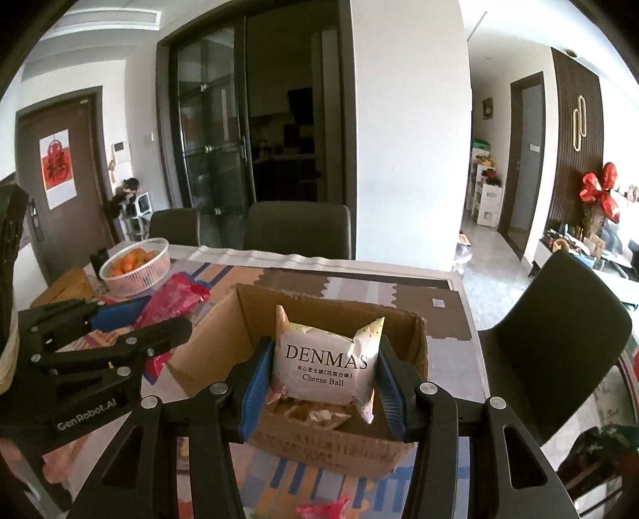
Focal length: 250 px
Work out how far the point at 451,143 is from the camera's viewpoint. [meters]
1.00
Tell me how far into the scene the point at 417,228 sits, measured from the camera. [meters]
1.30
From the camera's point of view, is the point at 471,227 or the point at 279,76 farther away?
point at 471,227
What's the depth to the point at 328,184? [meters]
1.53
Depth estimate for the point at 220,182, please. [meters]
1.66
is the point at 468,276 closer than 1 m to the camera
True or false?
false
What is the true 3D distance from the point at 417,228 to the point at 328,184? [meters]
0.63
Distance between the point at 468,276 and the point at 471,227 please
[meters]
1.37
